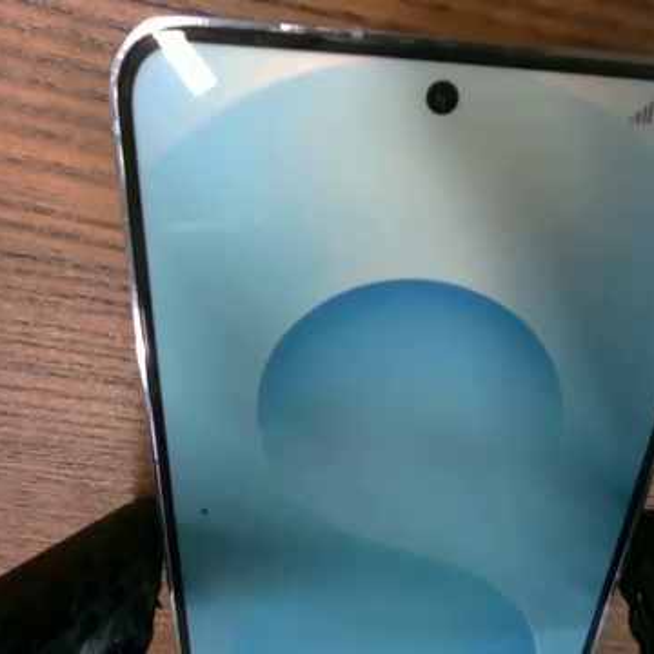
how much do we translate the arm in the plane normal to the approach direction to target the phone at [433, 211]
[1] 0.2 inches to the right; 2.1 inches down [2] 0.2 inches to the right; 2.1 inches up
2
